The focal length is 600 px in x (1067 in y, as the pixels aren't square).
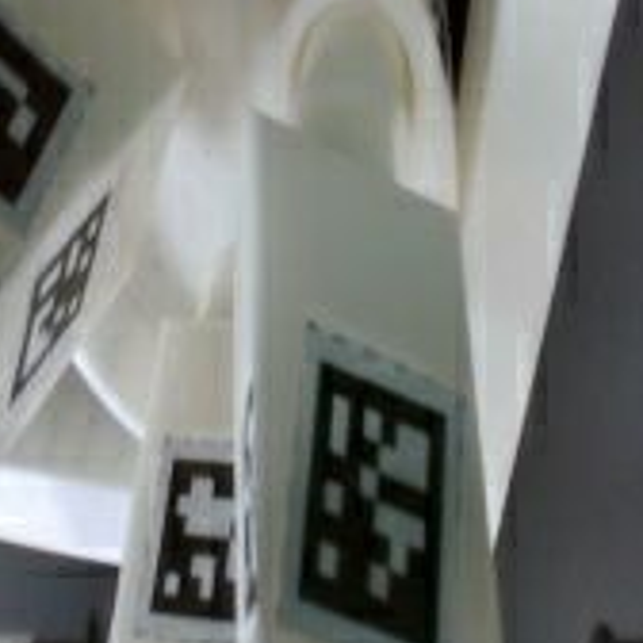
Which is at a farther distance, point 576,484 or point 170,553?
point 576,484

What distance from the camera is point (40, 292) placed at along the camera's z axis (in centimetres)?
9.2

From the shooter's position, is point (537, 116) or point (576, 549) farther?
point (576, 549)

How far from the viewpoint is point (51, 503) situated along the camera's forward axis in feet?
0.576

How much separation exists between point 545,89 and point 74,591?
0.209 metres

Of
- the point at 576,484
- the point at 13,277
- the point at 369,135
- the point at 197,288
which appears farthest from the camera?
the point at 576,484

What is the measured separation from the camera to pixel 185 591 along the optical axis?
121 millimetres

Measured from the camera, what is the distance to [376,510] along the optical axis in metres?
0.085

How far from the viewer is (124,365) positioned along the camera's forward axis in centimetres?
16.1

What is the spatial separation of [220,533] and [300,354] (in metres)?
0.047

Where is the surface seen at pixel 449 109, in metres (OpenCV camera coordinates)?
(0.025, -0.023, 0.121)

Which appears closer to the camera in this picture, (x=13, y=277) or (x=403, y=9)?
(x=13, y=277)

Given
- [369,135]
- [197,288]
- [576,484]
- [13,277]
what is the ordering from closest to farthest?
[13,277]
[369,135]
[197,288]
[576,484]

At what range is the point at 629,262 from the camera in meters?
0.164

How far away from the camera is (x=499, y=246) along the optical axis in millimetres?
132

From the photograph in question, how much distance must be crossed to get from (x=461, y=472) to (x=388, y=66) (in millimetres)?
46

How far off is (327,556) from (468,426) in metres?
0.025

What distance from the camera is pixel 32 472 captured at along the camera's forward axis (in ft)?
0.565

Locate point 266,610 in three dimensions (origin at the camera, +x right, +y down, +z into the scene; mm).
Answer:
(-7, 22, 79)

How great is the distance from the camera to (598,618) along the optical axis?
21.6 cm

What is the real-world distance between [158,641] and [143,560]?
11mm

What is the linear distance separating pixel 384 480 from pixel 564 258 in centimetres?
10.0

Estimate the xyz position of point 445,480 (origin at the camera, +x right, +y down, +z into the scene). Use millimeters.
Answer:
(18, 13, 88)
